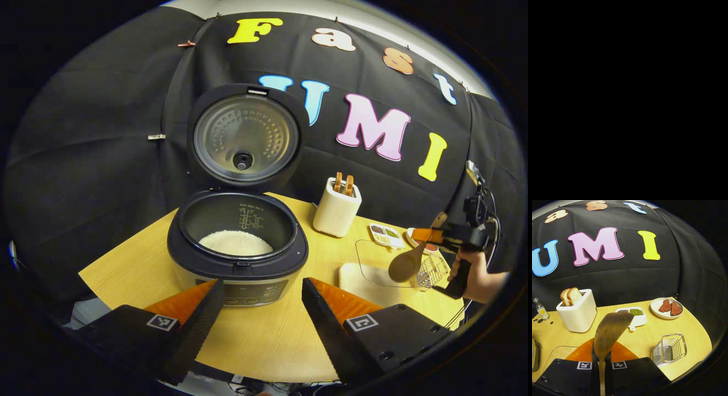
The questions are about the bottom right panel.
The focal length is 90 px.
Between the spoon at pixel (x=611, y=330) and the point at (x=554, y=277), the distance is 640 millimetres.
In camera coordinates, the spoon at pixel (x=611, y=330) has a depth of 82 millimetres.
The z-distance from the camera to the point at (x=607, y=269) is 550 millimetres.
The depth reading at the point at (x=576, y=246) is 401 millimetres.
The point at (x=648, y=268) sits 640 millimetres from the camera.
